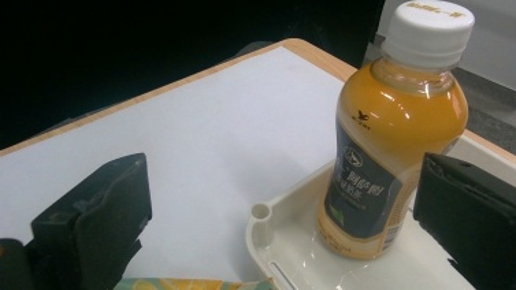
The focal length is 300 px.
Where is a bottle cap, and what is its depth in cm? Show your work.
Pixel: (427, 36)
Endpoints: (390, 21), (465, 46)
Apparent span = sqrt((465 - 390)^2 + (46 - 21)^2) = 79 px
True span ≈ 3.1 cm
Distance from the camera = focal length * true span / apparent span = 300 * 3.1 / 79 = 11.8 cm
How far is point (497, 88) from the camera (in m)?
1.352
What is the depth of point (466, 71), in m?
1.436
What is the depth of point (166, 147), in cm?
30.9
